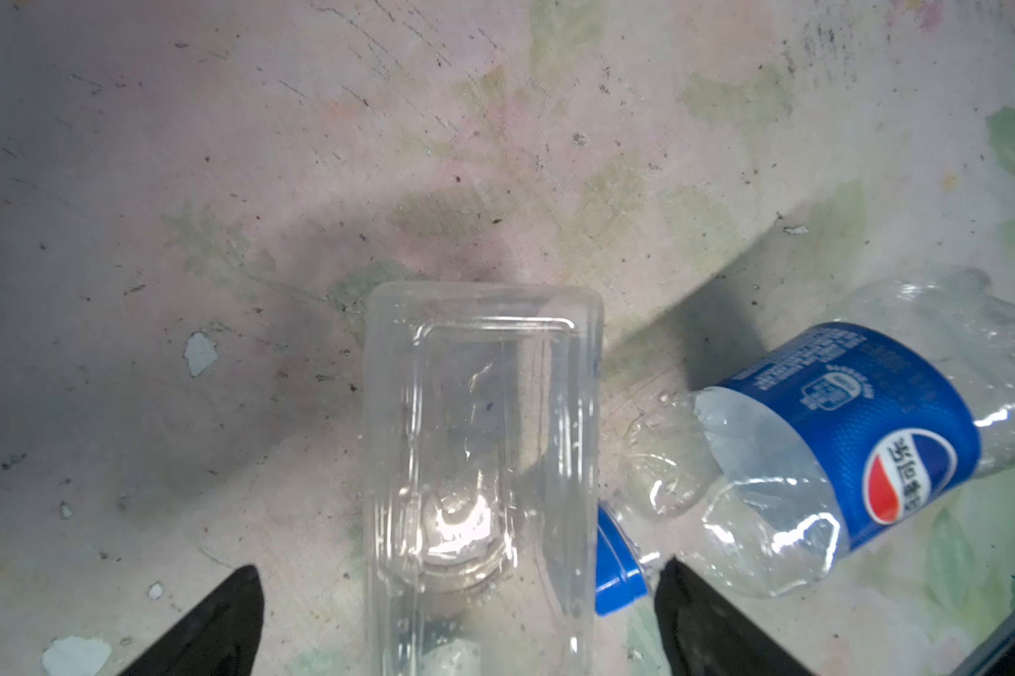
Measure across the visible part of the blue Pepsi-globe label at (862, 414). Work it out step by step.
Real size: about 4.1 cm
Edges: (814, 454), (928, 362)
Size in the image = sqrt((928 - 814)^2 + (454 - 362)^2) = 146 px
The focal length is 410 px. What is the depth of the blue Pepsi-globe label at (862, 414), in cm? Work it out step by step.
Depth = focal length * real size / size in the image = 410 * 4.1 / 146 = 11.5 cm
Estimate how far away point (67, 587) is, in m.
0.13
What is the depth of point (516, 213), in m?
0.14
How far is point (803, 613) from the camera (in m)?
0.18
